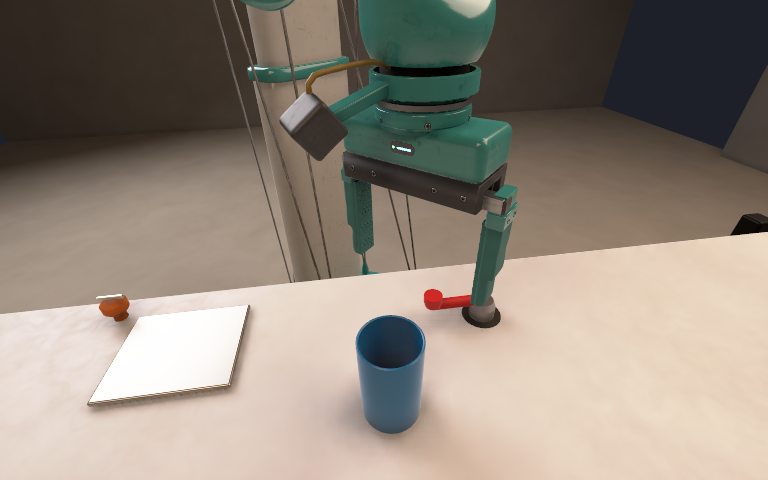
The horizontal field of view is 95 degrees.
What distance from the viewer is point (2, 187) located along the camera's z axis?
2796mm

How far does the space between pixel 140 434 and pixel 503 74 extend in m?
4.69

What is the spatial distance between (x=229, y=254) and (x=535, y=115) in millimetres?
3907

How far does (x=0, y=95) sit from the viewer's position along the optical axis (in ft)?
11.73

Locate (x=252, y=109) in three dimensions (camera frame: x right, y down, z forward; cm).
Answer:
(-149.5, -148.4, 398.7)

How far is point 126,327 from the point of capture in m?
0.51

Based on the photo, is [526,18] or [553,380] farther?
[526,18]

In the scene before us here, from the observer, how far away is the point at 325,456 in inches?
14.04

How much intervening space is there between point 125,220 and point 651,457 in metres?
2.80

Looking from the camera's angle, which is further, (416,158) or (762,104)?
(762,104)

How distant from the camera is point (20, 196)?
2.65 meters

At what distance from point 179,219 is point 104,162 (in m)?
1.63

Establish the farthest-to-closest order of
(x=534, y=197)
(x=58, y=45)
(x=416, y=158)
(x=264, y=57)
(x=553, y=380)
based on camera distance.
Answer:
(x=58, y=45) → (x=534, y=197) → (x=264, y=57) → (x=553, y=380) → (x=416, y=158)

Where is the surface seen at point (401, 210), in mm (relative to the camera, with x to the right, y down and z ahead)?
(117, -197, 2347)

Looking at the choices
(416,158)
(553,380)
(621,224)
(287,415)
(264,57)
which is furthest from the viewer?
(621,224)

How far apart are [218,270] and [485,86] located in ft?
12.30

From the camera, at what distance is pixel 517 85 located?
426.7 centimetres

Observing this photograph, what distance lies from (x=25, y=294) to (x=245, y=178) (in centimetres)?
150.5

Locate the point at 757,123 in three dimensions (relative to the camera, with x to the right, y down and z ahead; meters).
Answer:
(2.932, -0.914, 2.752)

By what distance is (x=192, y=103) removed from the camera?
3.87 m

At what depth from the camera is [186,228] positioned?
220.8 cm

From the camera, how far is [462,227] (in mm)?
2151

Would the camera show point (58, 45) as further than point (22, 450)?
Yes
